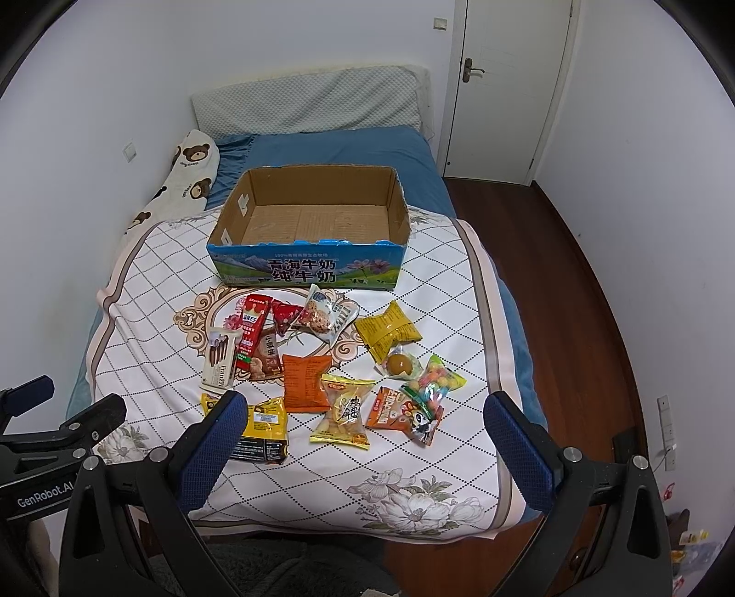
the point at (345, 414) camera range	39.6 centimetres.
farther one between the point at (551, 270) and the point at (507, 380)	The point at (551, 270).
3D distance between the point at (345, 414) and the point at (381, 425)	5.4 centimetres.
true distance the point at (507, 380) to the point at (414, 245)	32.2 centimetres.
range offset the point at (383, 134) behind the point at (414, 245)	88.8 centimetres.
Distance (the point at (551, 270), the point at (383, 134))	133.1 centimetres.
